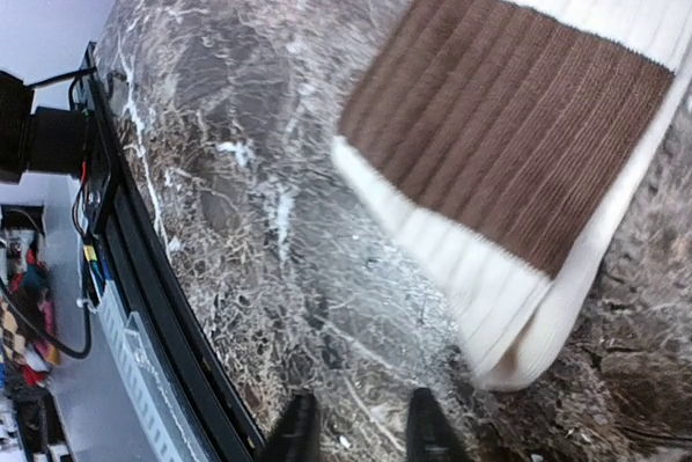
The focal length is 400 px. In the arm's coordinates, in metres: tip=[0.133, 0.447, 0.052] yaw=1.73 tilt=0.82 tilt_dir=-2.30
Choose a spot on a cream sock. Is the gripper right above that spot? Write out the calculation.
Cream sock: at (521, 163)
Where the gripper would land: (444, 368)
Gap right in the image ≈ 0.025 m
Gap up in the image ≈ 0.057 m
Image right, in the arm's axes = (cos(yaw), sin(yaw)) = (cos(1.73), sin(1.73)) = (-0.159, 0.987)
Image up, in the arm's axes = (-sin(yaw), cos(yaw)) = (-0.987, -0.159)
Move = gap right × image right + gap up × image up = 0.025 × (-0.159, 0.987) + 0.057 × (-0.987, -0.159) = (-0.060, 0.016) m
Goal = tip + move = (0.133, 0.447) + (-0.060, 0.016) = (0.073, 0.463) m
Distance to move = √((-0.060)² + 0.016²) = 0.062 m
Lined up (within 0.02 m)? 0.062 ≥ 0.02, so no
